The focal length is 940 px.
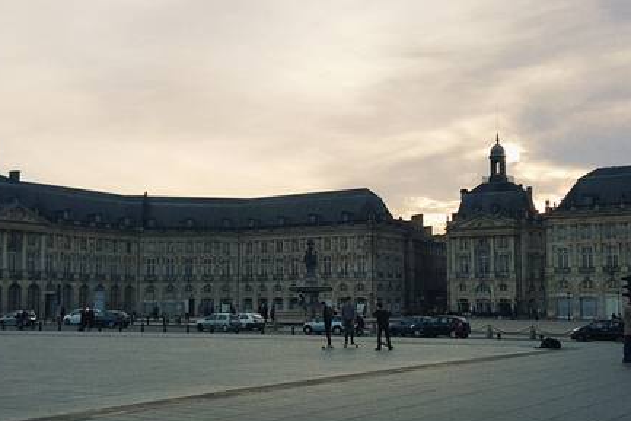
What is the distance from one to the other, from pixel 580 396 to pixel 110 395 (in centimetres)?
903

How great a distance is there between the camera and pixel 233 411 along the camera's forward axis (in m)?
15.2

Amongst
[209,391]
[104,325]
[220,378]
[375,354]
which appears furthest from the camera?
[104,325]

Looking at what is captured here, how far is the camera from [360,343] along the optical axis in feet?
140

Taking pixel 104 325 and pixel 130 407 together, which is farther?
pixel 104 325

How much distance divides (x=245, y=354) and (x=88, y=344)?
421 inches

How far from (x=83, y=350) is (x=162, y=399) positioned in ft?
62.8

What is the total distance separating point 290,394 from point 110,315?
63.2 m

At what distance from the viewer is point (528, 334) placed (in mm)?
62540

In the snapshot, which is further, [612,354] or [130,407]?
[612,354]

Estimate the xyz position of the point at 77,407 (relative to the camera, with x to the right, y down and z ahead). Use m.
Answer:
(-4.01, 3.32, 15.69)

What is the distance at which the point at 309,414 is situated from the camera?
1494cm

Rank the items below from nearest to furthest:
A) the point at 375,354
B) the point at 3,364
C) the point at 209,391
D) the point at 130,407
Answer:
the point at 130,407 < the point at 209,391 < the point at 3,364 < the point at 375,354

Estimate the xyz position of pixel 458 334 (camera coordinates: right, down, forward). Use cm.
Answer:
(863, 750, 5655)

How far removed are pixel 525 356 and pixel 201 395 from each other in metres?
17.3

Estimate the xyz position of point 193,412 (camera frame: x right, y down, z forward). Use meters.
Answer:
(-1.98, 3.28, 15.06)

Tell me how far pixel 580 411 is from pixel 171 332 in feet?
161

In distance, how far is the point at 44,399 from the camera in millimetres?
16808

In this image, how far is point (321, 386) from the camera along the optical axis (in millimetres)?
19551

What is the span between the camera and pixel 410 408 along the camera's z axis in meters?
15.8

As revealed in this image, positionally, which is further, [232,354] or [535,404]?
[232,354]

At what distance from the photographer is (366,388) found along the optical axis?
1937cm

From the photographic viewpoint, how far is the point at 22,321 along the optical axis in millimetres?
74187
